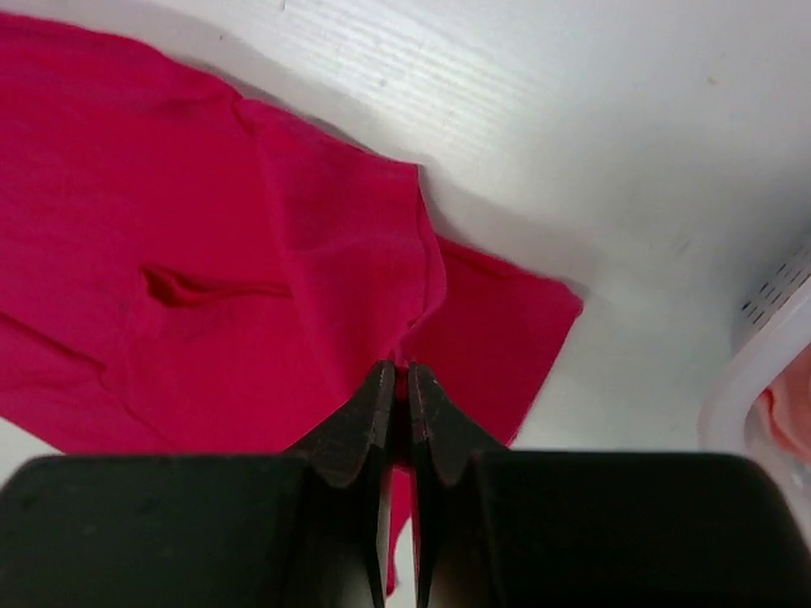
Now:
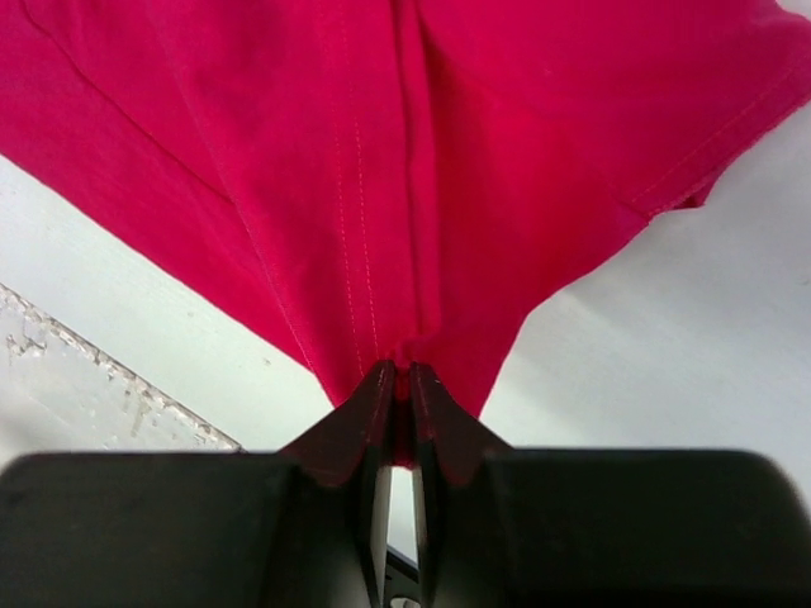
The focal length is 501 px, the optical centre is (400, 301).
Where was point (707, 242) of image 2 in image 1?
hidden
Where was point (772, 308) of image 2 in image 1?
hidden
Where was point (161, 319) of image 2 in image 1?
hidden
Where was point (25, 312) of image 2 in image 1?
hidden
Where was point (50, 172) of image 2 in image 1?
hidden
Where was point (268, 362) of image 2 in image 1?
hidden
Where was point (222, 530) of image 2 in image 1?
on the gripper
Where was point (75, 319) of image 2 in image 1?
hidden
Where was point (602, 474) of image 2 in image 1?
on the gripper
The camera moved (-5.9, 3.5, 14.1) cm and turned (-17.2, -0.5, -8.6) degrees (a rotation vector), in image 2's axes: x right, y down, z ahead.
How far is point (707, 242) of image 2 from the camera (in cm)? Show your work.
In image 1: hidden, so can't triangulate
Estimated depth ~ 18.6 cm
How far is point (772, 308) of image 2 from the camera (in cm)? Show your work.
In image 1: hidden, so can't triangulate
Estimated depth ~ 19.2 cm
